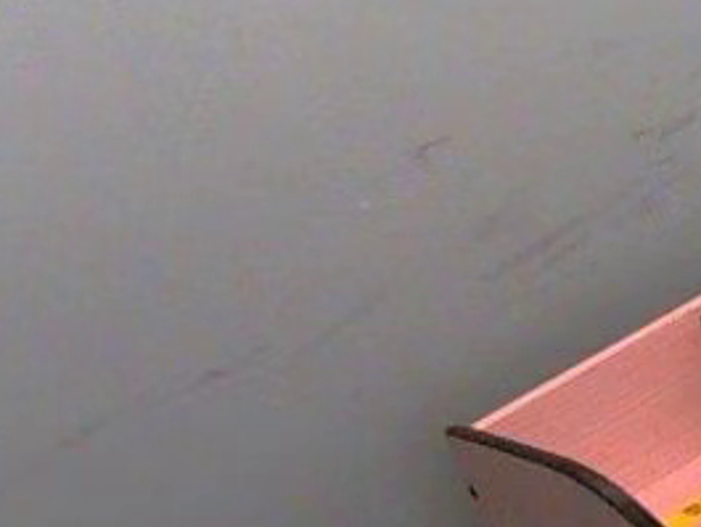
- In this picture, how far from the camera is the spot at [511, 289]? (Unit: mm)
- Roughly 522 mm from the viewpoint.
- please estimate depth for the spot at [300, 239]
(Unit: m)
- Approximately 0.477 m.
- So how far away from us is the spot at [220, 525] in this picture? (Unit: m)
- 0.471 m from the camera.
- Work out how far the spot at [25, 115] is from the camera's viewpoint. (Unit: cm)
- Maybe 42.8 cm.
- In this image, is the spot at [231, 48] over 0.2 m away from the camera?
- Yes.
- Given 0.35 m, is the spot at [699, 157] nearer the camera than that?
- No.
